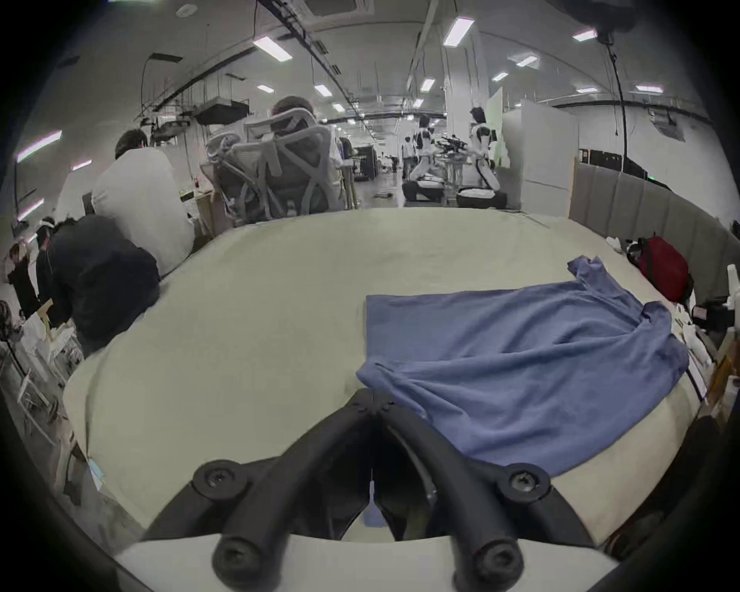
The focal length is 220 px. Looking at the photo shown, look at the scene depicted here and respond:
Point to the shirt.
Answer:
[520, 360]

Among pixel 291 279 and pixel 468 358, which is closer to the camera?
pixel 468 358

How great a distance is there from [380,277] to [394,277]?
27 millimetres

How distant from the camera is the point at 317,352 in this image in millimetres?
280

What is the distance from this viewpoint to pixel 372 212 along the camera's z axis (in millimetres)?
930

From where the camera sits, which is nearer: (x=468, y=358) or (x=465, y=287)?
(x=468, y=358)

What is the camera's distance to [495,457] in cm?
14.0

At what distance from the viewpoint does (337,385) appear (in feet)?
0.774

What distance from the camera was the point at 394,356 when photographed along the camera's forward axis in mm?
265

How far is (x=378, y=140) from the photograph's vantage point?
5.965 metres

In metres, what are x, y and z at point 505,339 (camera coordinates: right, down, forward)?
(0.177, 0.056, 0.249)

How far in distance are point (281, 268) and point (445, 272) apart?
38.9 centimetres

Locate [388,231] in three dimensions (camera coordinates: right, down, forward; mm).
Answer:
(59, -210, 685)

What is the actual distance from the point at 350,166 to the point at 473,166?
7.745 ft

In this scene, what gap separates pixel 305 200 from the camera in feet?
3.561

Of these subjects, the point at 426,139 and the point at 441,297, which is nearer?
the point at 441,297

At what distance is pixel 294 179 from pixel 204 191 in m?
1.765

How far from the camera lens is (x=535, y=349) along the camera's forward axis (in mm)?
219
